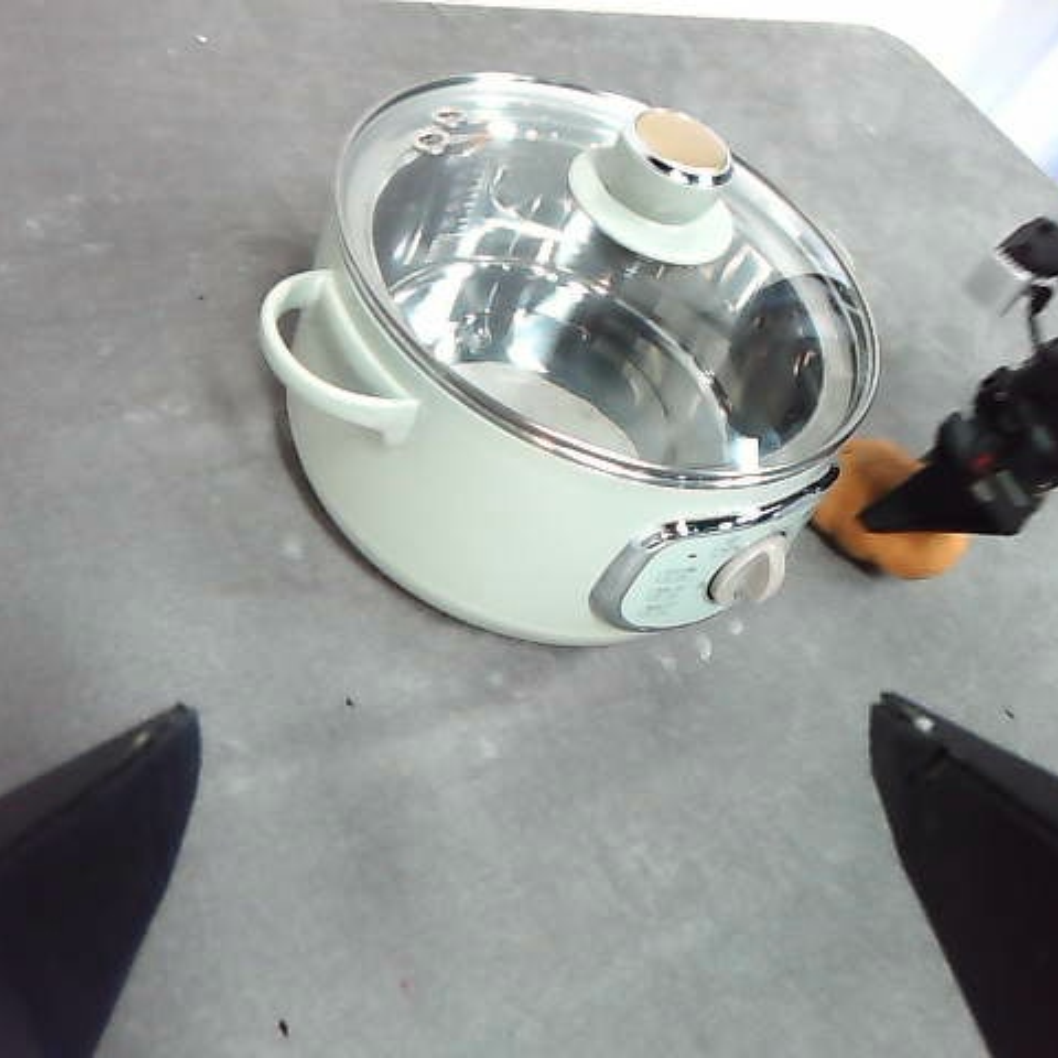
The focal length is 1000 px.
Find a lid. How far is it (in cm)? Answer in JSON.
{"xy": [600, 340], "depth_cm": 52.5}
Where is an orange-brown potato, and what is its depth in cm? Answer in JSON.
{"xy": [876, 468], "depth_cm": 52.7}
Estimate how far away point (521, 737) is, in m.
0.430
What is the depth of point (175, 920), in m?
0.346
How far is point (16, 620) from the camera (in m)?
0.390
